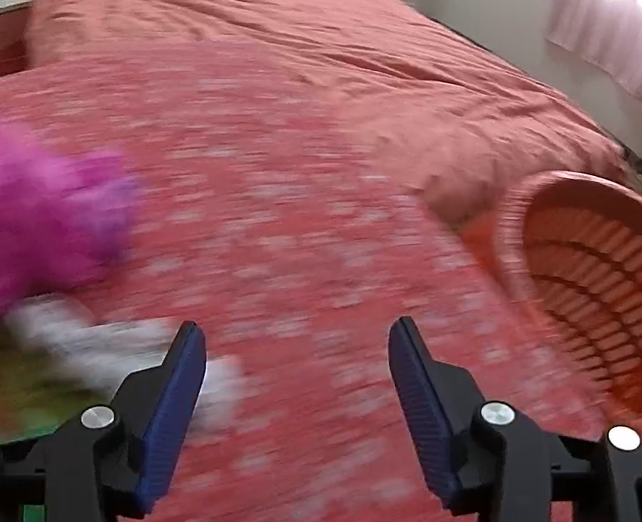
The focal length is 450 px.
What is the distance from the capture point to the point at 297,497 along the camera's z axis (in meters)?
0.161

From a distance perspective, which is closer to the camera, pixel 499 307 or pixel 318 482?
pixel 318 482

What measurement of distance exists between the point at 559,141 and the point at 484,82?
1.022 ft

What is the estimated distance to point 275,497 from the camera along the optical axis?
0.159 m

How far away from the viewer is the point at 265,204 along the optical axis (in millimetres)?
273

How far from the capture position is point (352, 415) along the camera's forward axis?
189 millimetres

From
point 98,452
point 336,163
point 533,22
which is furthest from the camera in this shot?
point 533,22

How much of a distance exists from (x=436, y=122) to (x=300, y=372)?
2.590 feet

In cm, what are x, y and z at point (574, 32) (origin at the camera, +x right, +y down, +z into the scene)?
(148.3, -126.6, 201.8)

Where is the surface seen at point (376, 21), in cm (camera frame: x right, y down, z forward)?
(20.4, -83.9, 140.9)

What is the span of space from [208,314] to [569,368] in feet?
0.671

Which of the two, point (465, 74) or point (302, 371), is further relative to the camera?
point (465, 74)

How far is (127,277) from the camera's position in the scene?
218mm

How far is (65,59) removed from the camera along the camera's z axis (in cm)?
97.0

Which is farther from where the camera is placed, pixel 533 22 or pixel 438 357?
pixel 533 22

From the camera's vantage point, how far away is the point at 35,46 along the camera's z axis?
1.134 metres

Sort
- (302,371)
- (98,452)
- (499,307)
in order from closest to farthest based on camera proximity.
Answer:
(98,452)
(302,371)
(499,307)

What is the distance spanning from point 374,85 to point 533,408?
36.75 inches

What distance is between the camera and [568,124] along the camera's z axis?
1.052 metres

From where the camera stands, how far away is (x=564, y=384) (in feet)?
0.699

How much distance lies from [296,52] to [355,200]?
95.9 cm

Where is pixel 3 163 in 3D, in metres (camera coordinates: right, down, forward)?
(-0.146, -0.042, 0.165)

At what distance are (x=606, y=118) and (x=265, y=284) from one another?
2631mm
